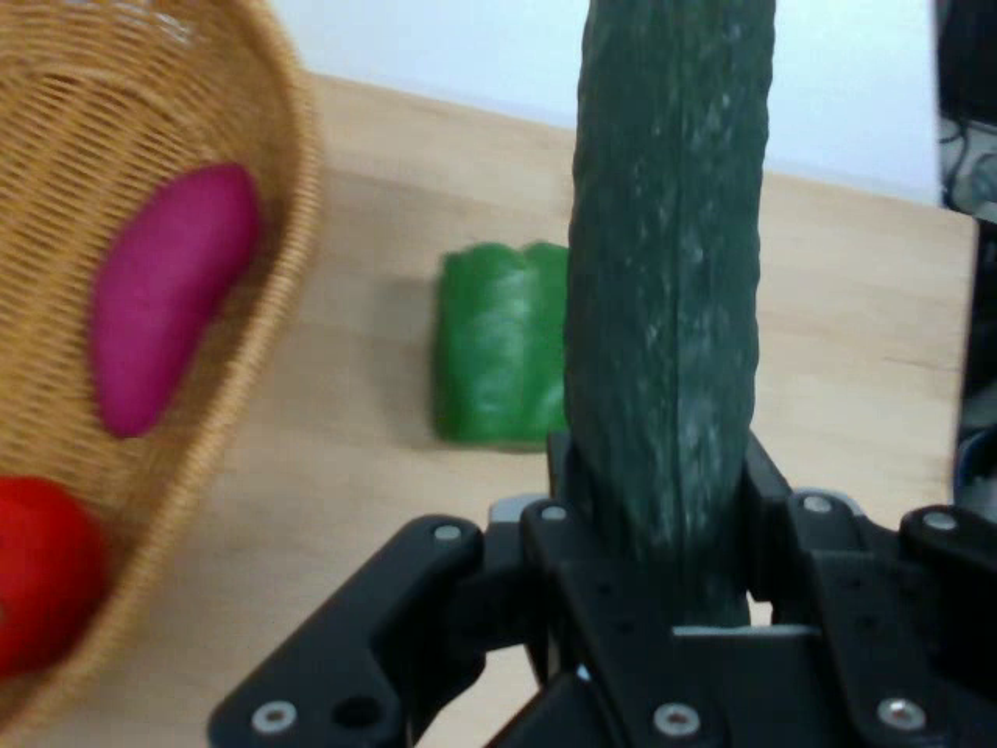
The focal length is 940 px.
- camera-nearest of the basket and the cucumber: the cucumber
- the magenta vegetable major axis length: 10.8 centimetres
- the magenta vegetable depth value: 36.2 centimetres
